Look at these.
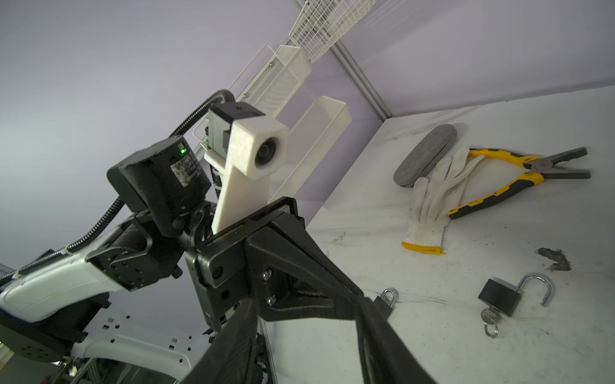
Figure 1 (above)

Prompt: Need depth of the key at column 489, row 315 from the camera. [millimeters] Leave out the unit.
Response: 263

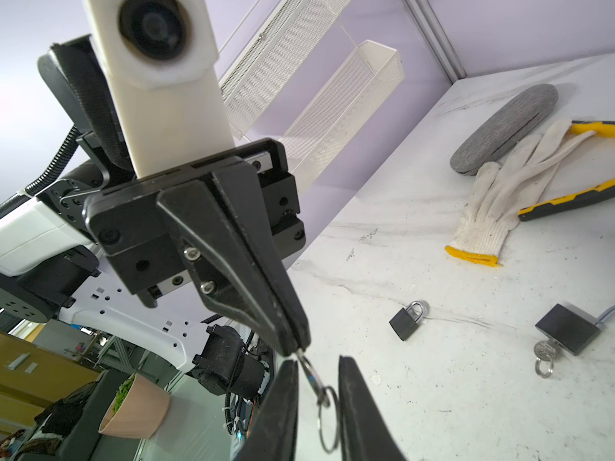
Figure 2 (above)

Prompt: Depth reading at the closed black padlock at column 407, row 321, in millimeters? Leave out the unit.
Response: 340

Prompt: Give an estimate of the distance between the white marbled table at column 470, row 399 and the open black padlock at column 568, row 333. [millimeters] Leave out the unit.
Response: 103

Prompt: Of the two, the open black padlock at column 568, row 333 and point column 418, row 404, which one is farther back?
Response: point column 418, row 404

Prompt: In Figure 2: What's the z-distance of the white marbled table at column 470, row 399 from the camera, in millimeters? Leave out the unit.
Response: 253

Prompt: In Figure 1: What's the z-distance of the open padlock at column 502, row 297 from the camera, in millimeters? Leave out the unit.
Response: 259

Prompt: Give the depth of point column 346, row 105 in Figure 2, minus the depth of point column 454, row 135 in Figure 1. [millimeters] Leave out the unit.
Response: 153

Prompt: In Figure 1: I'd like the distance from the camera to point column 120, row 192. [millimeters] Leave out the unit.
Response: 190

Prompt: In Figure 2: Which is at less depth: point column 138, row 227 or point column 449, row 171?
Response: point column 138, row 227

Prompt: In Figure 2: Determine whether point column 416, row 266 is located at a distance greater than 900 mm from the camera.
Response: no

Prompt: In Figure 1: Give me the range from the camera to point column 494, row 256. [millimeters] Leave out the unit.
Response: 298

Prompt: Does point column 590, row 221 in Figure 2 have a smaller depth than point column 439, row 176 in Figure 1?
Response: yes

